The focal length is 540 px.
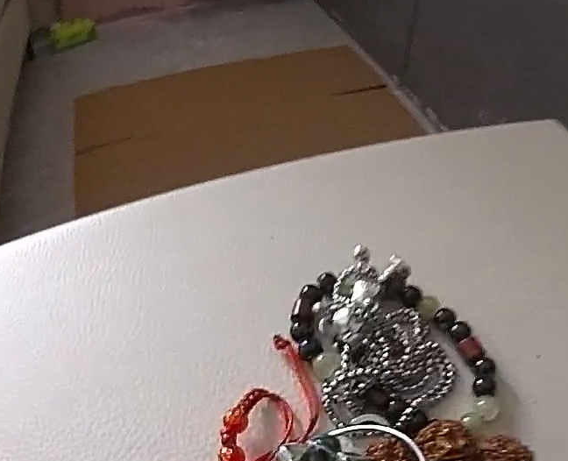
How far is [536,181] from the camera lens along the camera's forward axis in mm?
229

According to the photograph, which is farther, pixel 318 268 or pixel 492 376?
pixel 318 268

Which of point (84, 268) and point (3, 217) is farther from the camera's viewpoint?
point (3, 217)

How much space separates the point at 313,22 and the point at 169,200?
1.325 meters

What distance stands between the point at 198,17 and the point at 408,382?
149.6 centimetres

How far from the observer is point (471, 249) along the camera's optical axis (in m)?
0.199

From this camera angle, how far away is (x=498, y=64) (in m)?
0.811

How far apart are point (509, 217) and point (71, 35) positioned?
146.8 centimetres

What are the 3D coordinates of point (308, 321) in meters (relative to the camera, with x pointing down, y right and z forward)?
(0.029, 0.008, 0.172)

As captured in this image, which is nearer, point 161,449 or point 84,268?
point 161,449

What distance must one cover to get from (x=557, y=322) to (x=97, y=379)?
0.160 m

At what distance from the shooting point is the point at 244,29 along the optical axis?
4.549ft

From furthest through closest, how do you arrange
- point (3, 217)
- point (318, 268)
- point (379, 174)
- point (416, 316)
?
point (3, 217), point (379, 174), point (318, 268), point (416, 316)

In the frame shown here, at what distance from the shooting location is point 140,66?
126.2cm

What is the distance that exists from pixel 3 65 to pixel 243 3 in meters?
0.790

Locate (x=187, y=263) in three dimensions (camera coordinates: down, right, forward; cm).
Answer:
(1.1, -3.6, 19.9)

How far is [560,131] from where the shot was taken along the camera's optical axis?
26.0 cm

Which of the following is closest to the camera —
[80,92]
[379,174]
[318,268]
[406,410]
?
[406,410]

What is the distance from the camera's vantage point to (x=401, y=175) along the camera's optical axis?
0.231m

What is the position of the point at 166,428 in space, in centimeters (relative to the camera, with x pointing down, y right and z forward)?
(5.7, -3.7, 15.2)

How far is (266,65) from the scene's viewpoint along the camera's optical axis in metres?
1.230

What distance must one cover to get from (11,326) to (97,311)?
36mm

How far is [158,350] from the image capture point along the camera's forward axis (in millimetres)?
172
